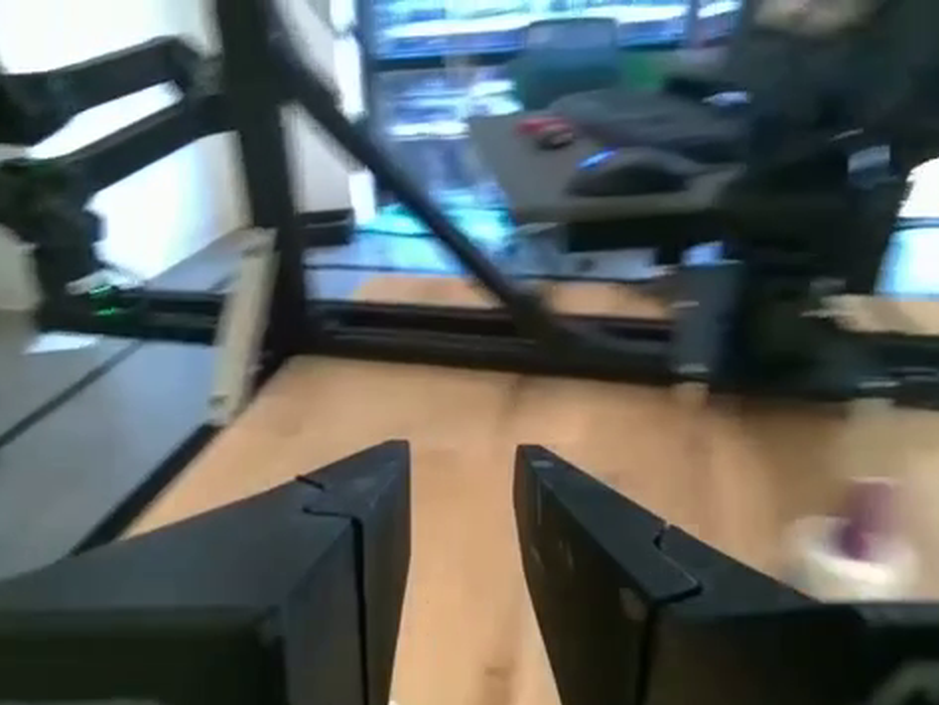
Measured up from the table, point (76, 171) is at 5.4 inches.
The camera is 10.0 inches above the table.
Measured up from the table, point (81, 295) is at 1.2 inches.
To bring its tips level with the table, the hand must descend 7.2 inches.
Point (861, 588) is 3.7 inches above the table.
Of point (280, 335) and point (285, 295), point (285, 295) is higher.
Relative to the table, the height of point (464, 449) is 0.0 inches.
